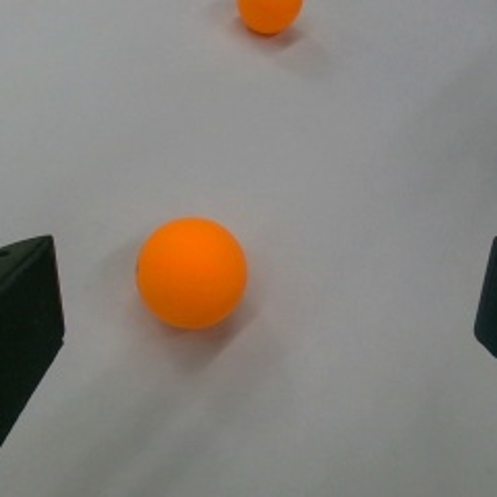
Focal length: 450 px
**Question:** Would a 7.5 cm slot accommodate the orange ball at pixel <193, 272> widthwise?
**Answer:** yes

